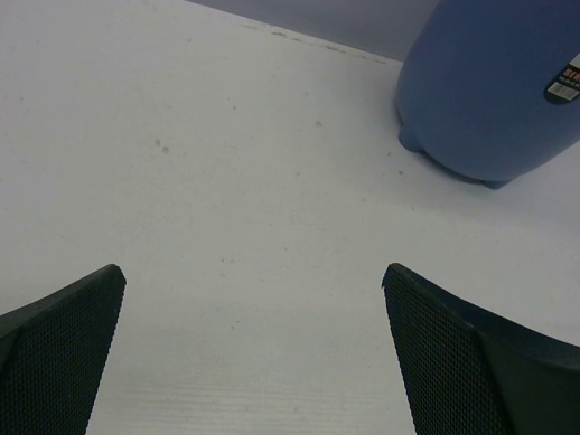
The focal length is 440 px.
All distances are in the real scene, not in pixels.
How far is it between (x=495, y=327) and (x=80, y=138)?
38.7 centimetres

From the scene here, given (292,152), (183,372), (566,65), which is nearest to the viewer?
(183,372)

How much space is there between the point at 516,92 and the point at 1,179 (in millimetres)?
451

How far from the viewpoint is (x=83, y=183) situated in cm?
36.4

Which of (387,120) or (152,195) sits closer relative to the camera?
(152,195)

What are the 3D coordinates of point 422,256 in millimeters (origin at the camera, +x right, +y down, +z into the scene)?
(134, 40, 448)

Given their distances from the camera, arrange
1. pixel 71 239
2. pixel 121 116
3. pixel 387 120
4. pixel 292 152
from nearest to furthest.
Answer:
pixel 71 239 < pixel 121 116 < pixel 292 152 < pixel 387 120

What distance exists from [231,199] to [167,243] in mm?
75

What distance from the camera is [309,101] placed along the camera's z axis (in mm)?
515

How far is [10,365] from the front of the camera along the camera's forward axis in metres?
0.09

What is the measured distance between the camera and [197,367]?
318mm

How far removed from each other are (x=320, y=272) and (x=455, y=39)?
0.852 feet

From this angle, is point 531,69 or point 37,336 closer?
point 37,336

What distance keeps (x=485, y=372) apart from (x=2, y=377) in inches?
3.70

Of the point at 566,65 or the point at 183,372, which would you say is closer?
the point at 183,372

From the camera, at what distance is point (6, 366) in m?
0.09

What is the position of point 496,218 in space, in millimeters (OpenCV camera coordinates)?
(241, 2, 516)

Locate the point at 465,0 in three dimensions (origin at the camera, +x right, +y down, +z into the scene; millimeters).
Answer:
(163, -203, 415)

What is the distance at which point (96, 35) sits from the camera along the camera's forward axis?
1.501 ft

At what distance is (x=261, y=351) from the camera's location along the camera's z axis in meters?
0.34

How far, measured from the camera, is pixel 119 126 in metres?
0.41

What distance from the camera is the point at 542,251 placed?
20.23 inches

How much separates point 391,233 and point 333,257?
0.08 metres
